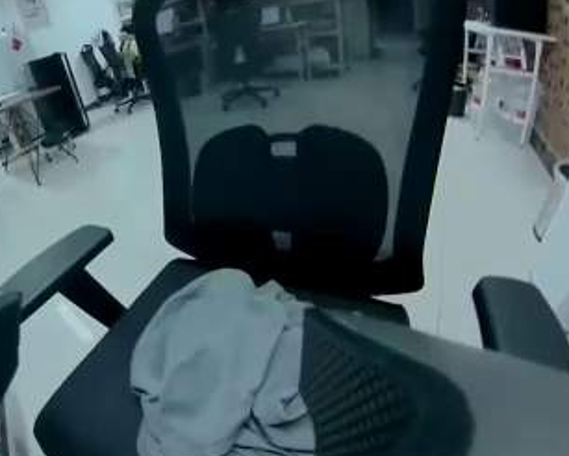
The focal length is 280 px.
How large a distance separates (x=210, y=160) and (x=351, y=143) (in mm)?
234

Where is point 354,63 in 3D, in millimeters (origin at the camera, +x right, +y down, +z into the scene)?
(111, -215, 365)

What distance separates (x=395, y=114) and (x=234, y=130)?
0.244m

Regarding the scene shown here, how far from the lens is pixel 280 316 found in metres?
0.428

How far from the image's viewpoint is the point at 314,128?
42.1cm

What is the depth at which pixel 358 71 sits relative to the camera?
0.369 metres

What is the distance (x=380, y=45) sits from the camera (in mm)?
346

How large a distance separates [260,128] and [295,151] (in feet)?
0.215

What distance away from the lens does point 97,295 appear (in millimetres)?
425

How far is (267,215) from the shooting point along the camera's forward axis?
0.509m

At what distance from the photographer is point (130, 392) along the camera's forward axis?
37.1cm

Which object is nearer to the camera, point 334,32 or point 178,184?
point 334,32

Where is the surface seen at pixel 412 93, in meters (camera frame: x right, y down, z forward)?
(0.185, -0.168, 0.372)

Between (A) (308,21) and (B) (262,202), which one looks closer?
(A) (308,21)

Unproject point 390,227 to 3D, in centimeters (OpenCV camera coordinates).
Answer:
(16.7, 0.2, 47.6)

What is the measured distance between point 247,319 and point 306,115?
0.310m

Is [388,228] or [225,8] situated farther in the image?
[388,228]

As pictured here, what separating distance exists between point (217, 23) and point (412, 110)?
1.030 feet

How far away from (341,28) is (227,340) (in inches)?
17.88

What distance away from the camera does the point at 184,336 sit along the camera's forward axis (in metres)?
0.398

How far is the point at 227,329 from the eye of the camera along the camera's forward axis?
40.8cm
